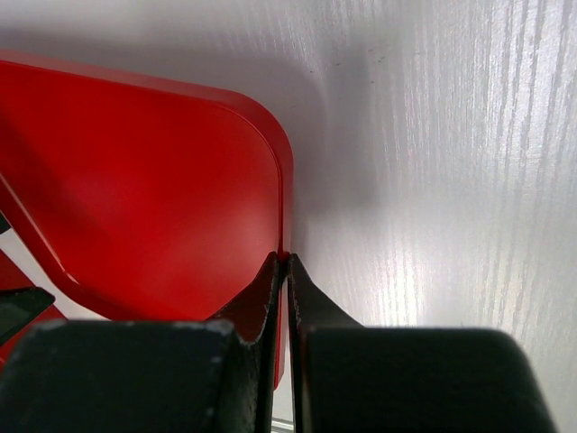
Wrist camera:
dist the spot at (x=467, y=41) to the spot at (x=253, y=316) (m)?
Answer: Looks like 0.103 m.
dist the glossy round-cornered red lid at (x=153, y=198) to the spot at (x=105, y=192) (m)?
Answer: Looks like 0.033 m.
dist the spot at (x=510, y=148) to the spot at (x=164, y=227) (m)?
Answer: Looks like 0.160 m.
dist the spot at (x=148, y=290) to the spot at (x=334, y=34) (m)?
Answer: Looks like 0.194 m.
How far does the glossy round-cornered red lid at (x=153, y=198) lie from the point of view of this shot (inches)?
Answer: The camera is 6.9 in from the glossy round-cornered red lid at (x=153, y=198).
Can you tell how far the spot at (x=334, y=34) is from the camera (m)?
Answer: 0.118 m from the camera.
